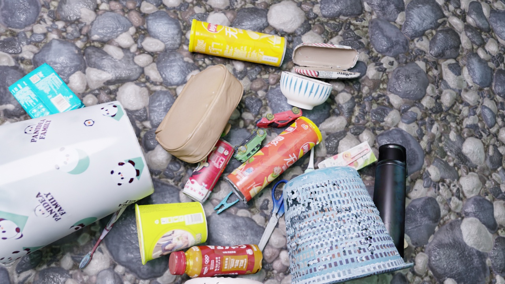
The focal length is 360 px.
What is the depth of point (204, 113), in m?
0.689
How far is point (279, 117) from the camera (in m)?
0.792
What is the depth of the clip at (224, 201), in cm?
75.9
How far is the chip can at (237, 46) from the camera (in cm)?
81.9
